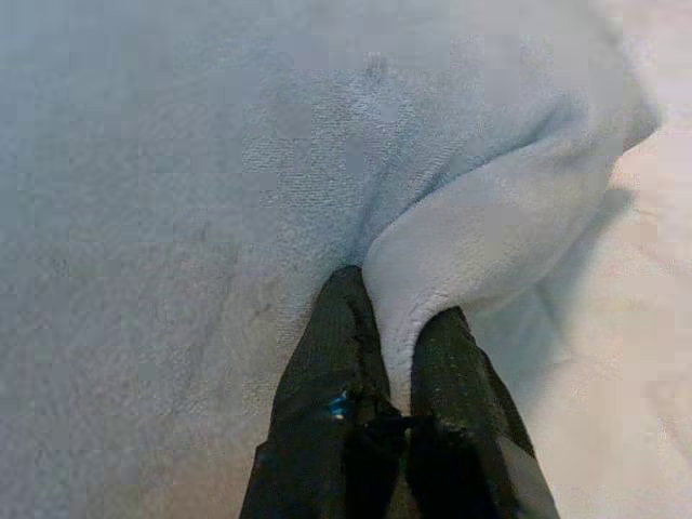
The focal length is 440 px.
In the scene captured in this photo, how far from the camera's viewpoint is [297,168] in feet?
0.34

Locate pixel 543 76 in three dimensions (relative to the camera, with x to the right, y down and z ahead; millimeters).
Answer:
(57, -52, 125)

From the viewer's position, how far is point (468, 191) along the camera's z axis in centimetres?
10.2

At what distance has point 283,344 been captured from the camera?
0.294ft

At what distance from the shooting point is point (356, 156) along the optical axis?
106mm

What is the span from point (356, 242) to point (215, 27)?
5.8 cm

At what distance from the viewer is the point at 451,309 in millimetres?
76

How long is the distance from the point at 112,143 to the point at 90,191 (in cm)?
1.0

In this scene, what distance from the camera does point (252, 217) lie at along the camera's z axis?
99 millimetres

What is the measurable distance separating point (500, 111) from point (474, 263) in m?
0.05

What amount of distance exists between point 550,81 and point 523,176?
3.7 cm

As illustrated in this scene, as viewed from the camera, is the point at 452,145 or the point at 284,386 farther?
the point at 452,145

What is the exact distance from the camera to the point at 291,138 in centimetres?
10.4

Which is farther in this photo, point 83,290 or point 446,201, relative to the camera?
point 446,201

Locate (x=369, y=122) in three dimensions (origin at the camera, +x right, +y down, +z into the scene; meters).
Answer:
(0.006, -0.033, 0.108)

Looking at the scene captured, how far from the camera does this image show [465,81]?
11.8 centimetres

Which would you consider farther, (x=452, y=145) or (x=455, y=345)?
(x=452, y=145)

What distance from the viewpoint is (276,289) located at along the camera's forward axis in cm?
9.6

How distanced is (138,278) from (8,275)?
20 millimetres

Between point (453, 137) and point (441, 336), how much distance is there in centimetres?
6.0

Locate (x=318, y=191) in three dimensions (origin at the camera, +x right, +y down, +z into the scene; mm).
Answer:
(-6, -15, 103)
